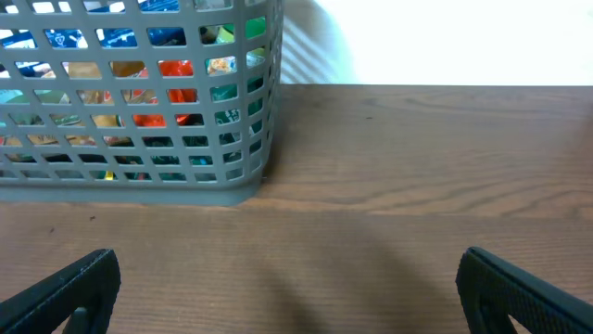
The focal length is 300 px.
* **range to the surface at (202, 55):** 21.2 cm
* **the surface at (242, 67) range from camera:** 23.1 cm
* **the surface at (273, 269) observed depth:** 27.5 cm
